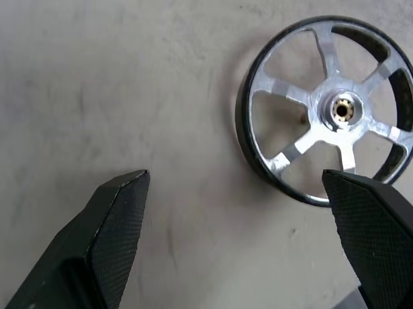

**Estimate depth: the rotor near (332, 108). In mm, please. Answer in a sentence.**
In camera coordinates, the rotor near (332, 108) has a depth of 107 millimeters.

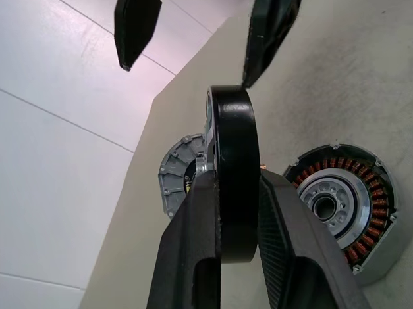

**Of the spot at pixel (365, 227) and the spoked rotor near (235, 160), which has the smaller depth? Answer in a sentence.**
Out of the spot at pixel (365, 227) and the spoked rotor near (235, 160), closest to the camera is the spoked rotor near (235, 160).

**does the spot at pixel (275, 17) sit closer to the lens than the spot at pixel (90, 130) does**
Yep

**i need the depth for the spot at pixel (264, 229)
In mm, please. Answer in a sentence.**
The distance between the lens and the spot at pixel (264, 229) is 81 millimeters.

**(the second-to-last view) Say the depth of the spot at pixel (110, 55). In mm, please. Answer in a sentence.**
The depth of the spot at pixel (110, 55) is 110 millimeters.

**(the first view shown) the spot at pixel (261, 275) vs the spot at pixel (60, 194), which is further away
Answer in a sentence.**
From the camera's viewpoint, the farther of the spot at pixel (261, 275) and the spot at pixel (60, 194) is the spot at pixel (261, 275).

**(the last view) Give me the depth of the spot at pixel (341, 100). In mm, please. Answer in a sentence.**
The distance from the camera to the spot at pixel (341, 100) comes out to 219 millimeters.

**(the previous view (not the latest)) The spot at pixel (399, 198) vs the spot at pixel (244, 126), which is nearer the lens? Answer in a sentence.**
Between the spot at pixel (399, 198) and the spot at pixel (244, 126), the one closer to the camera is the spot at pixel (399, 198).

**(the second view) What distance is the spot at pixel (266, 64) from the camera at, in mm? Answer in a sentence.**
The scene depth at the spot at pixel (266, 64) is 112 millimeters.

